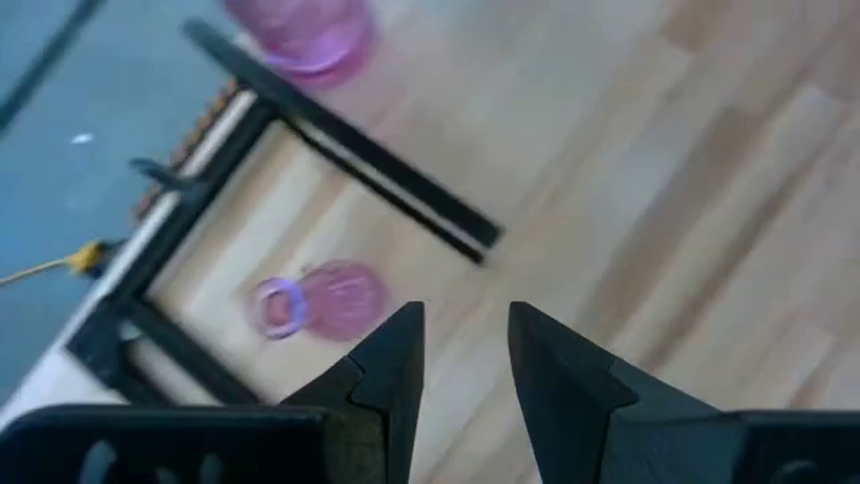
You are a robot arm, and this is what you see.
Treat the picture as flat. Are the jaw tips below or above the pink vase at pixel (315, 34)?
In the picture, the jaw tips are below the pink vase at pixel (315, 34).
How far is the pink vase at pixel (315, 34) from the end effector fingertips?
The straight-line distance between the gripper tips and the pink vase at pixel (315, 34) is 170 mm.
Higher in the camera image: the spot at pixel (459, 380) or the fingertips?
The fingertips are higher in the camera image.
